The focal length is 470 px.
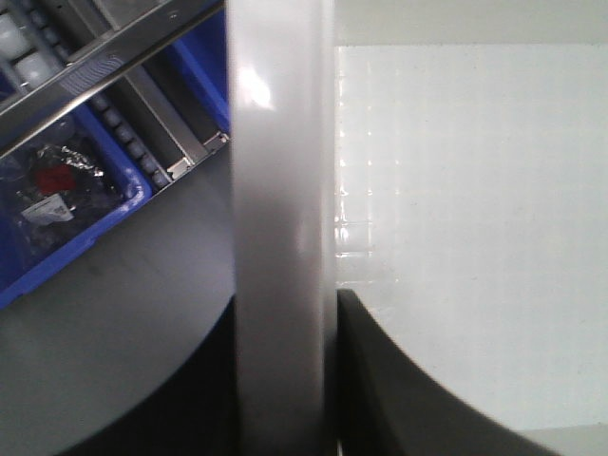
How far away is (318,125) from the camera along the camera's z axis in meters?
0.08

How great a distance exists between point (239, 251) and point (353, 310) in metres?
0.04

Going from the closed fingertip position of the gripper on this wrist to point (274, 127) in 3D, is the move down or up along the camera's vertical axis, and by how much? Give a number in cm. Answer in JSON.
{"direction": "up", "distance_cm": 4.4}

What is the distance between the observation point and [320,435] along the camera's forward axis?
77mm

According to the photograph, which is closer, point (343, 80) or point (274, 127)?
point (274, 127)

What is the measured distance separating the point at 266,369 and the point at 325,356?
11 millimetres

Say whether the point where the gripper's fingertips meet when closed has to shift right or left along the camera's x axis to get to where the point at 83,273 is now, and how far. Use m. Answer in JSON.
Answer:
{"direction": "left", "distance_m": 0.431}

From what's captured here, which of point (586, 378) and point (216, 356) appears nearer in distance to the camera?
point (216, 356)

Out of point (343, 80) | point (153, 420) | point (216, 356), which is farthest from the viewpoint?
point (343, 80)

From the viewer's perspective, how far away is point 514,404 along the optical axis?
295mm

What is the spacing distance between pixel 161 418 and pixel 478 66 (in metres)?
0.28

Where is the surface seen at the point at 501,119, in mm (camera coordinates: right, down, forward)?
(129, -55, 292)

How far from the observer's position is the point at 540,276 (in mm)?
298

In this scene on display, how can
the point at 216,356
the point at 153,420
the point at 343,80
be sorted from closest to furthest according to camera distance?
the point at 153,420
the point at 216,356
the point at 343,80

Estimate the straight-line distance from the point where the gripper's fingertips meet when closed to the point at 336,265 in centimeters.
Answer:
15.5

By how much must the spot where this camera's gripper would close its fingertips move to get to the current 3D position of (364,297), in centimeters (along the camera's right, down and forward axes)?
(4.2, 2.3, 15.8)

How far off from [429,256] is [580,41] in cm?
16.0

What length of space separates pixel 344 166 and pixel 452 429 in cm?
22.1

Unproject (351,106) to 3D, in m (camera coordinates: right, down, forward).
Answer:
(0.035, -0.060, 0.278)

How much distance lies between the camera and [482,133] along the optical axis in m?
0.29

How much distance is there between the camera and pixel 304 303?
7.7 cm

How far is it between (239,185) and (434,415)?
1.85 inches

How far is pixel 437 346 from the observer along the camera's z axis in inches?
11.42

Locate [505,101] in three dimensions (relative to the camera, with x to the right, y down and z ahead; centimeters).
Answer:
(13.2, -6.6, 29.1)

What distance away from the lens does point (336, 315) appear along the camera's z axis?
98 millimetres

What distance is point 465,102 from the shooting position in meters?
0.29

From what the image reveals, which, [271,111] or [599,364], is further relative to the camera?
[599,364]
